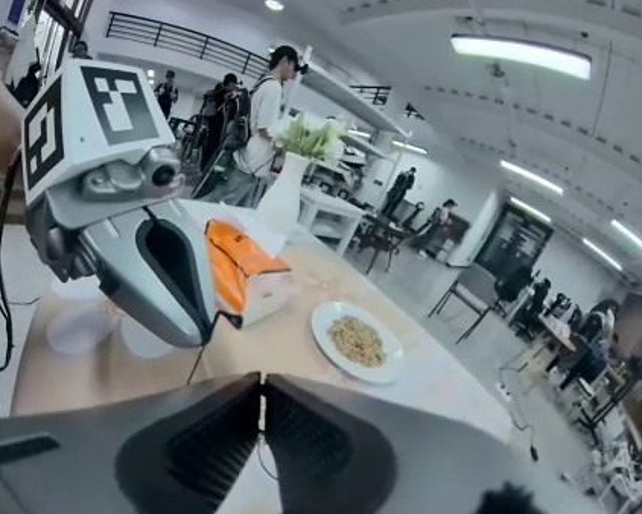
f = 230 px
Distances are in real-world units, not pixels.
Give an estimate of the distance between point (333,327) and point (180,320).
0.241 m
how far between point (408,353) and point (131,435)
0.402 m
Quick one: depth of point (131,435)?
0.036 m
